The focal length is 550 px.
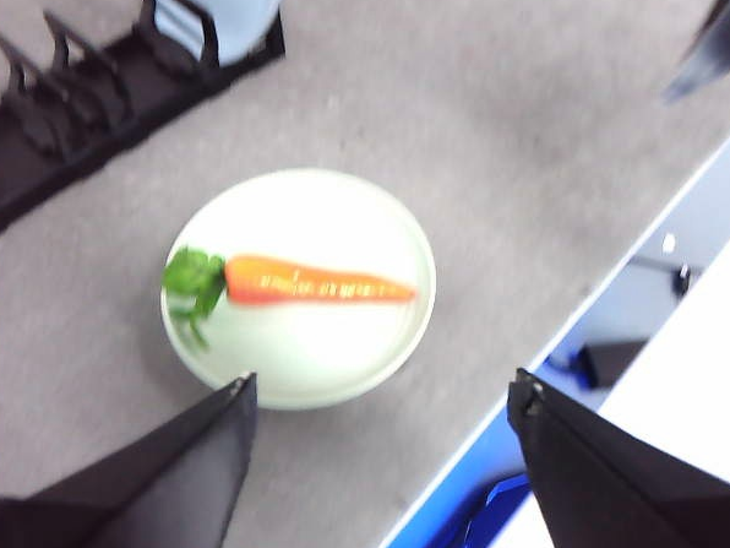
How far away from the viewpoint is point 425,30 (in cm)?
59.8

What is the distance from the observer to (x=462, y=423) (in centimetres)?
38.5

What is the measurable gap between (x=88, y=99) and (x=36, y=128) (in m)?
0.050

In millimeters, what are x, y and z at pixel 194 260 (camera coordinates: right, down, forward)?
(-126, -10, 416)

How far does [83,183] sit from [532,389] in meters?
0.474

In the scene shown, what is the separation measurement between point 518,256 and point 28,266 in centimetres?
38.9

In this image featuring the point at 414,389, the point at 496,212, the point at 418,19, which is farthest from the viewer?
the point at 418,19

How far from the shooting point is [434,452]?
1.232 feet

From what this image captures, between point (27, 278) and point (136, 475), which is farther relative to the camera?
point (27, 278)

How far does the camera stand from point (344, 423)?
0.386 m

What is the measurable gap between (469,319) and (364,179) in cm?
15.9

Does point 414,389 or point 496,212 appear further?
point 496,212

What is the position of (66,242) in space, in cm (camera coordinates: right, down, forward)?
(-23.9, -2.6, 45.9)

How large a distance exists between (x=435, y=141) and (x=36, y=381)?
0.375m

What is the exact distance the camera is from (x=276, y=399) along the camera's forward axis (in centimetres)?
39.1

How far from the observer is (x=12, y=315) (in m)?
0.425

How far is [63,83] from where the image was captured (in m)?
0.520

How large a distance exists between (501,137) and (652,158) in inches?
5.49

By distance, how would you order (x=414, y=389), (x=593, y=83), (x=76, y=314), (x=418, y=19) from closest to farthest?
(x=414, y=389) → (x=76, y=314) → (x=593, y=83) → (x=418, y=19)

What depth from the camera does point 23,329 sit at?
42.0 centimetres

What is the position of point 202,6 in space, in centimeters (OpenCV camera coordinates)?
(-14.1, -23.3, 49.5)

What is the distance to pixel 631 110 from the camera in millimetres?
540

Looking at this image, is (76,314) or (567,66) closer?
(76,314)
